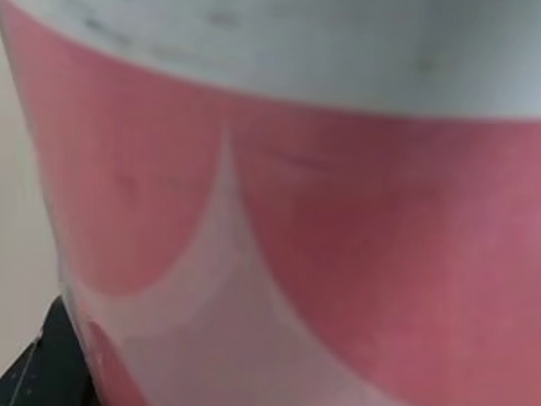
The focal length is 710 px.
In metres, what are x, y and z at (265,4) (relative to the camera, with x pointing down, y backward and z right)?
(-0.012, -0.043, 0.000)

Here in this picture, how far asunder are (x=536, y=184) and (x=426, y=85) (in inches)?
0.45

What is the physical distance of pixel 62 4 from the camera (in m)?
0.05

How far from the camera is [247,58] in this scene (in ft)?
0.15

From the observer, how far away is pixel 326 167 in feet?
0.16

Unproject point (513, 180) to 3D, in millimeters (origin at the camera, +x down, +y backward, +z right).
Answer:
(-2, -49, 17)

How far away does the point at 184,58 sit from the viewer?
0.05 meters

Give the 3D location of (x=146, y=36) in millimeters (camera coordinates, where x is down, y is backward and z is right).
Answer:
(-11, -47, -8)

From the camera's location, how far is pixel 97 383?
2.49 inches

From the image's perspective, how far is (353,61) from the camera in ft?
0.14

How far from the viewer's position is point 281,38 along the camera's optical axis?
4.4 cm

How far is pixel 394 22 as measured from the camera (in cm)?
4.3

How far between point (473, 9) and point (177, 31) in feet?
0.06

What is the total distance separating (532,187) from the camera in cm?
4.9
